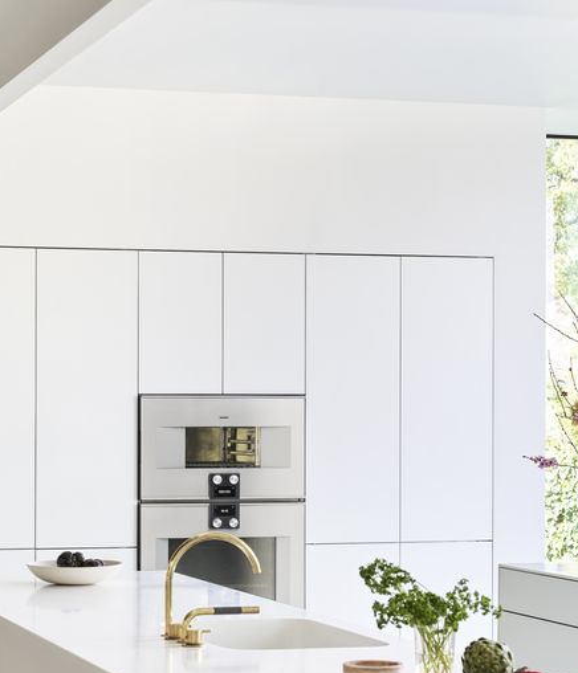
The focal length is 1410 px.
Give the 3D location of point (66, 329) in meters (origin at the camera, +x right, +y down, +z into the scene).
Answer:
(-0.89, -0.03, 5.70)

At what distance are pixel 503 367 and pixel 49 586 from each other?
2676 mm

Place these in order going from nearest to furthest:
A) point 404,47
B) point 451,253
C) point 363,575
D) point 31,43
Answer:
point 363,575 → point 31,43 → point 404,47 → point 451,253

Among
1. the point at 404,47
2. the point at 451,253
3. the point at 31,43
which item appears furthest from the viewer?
the point at 451,253

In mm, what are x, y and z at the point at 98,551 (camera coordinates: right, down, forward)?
(-766, 868, 5662)

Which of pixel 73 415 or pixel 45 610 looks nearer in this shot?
pixel 45 610

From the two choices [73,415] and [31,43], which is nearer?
[31,43]

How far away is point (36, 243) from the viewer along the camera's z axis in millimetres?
5688

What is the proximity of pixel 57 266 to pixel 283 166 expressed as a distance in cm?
103

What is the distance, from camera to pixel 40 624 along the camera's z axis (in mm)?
3215

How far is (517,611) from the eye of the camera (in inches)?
188

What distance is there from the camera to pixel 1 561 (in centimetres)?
554

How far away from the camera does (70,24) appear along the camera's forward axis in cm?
305

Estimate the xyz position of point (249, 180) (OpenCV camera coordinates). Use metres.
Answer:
(-0.16, -0.65, 5.90)

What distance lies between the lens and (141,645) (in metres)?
2.91

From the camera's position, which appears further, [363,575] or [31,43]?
[31,43]

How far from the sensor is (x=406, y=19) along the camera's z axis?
15.6 ft

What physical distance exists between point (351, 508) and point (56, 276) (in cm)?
155

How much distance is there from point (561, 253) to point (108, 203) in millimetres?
4119

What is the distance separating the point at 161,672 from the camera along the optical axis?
2581mm

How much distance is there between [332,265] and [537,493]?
1.34m

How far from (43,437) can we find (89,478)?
0.82 ft

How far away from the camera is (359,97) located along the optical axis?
5957mm
